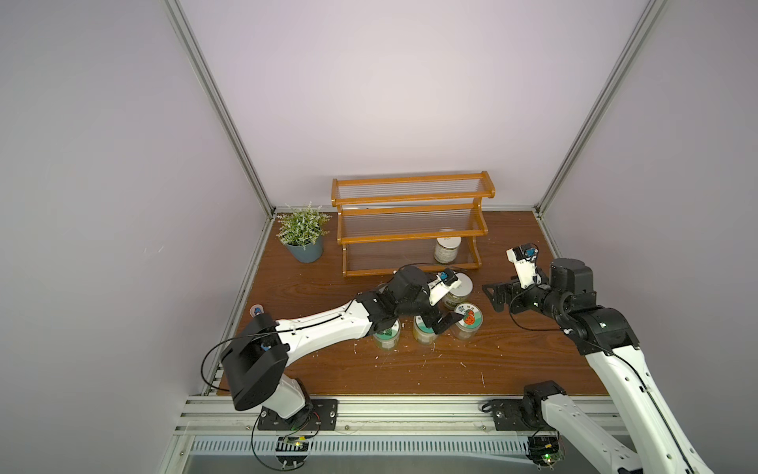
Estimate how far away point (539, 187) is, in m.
1.184
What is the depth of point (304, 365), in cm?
83.9
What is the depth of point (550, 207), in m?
1.224
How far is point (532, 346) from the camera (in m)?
0.860
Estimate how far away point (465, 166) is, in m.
1.104
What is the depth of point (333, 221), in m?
0.975
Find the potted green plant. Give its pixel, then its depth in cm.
(302, 231), 96.5 cm
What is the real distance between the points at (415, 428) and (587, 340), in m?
0.500
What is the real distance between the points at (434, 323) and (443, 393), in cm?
24.2
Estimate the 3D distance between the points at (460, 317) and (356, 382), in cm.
35.7
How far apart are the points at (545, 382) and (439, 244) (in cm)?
47.9
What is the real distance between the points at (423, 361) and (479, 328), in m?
0.190
